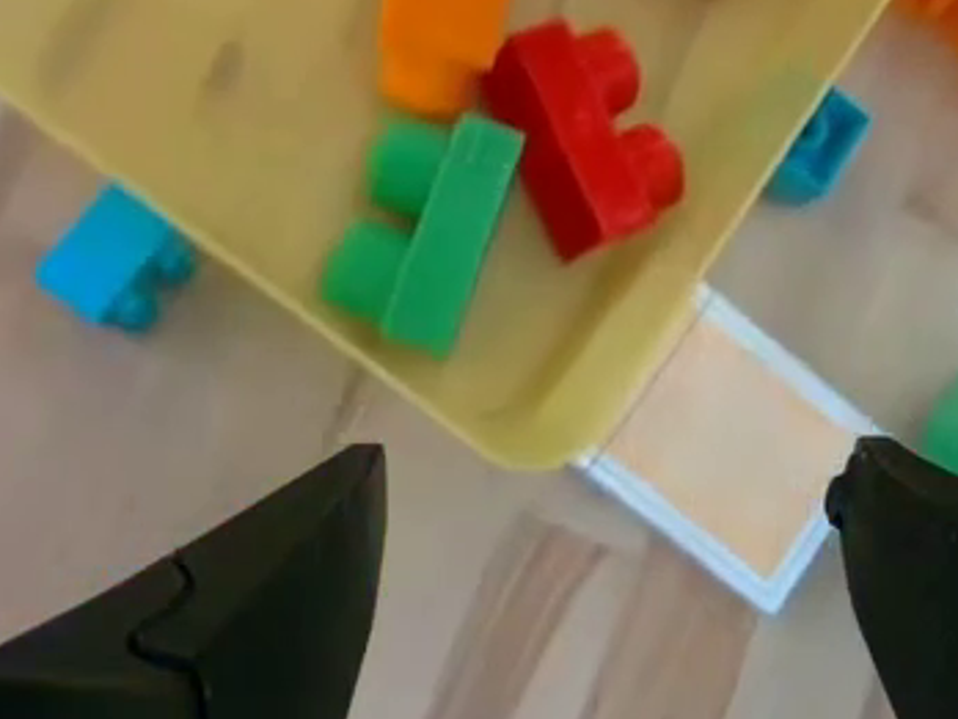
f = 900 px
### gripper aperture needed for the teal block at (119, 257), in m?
0.026 m

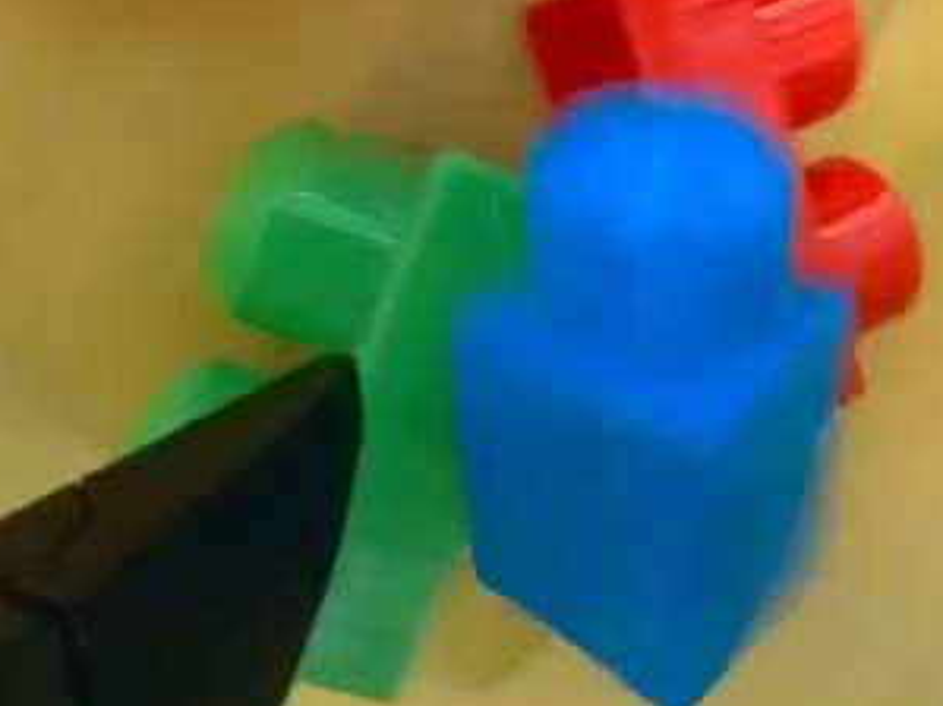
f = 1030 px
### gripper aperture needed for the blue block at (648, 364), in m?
0.039 m

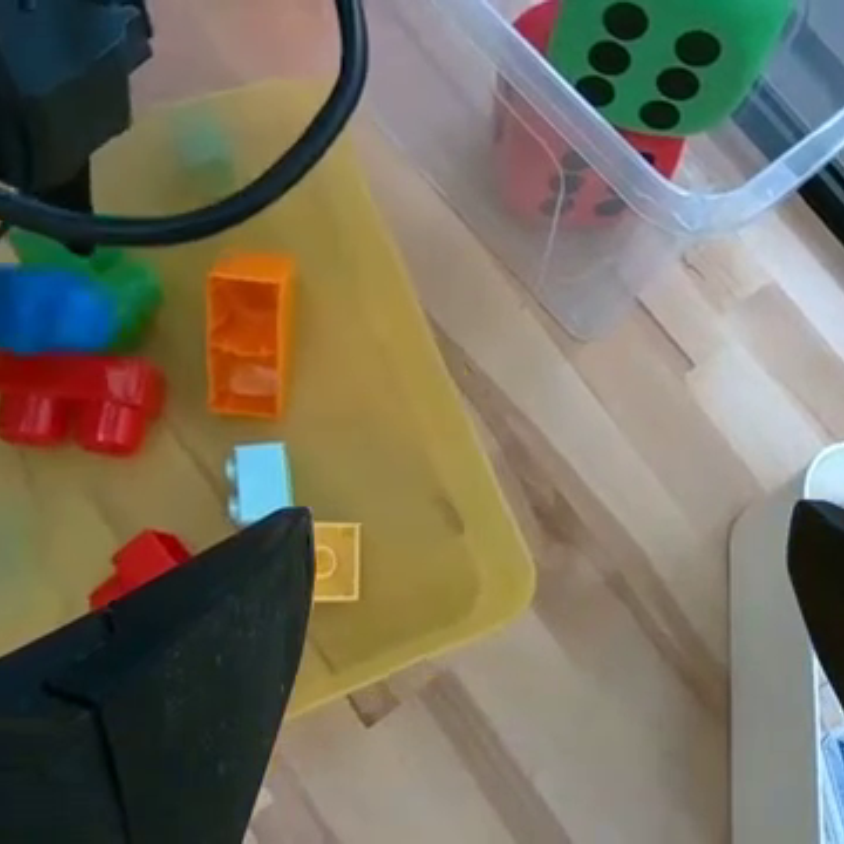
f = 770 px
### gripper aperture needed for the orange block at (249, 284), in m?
0.033 m

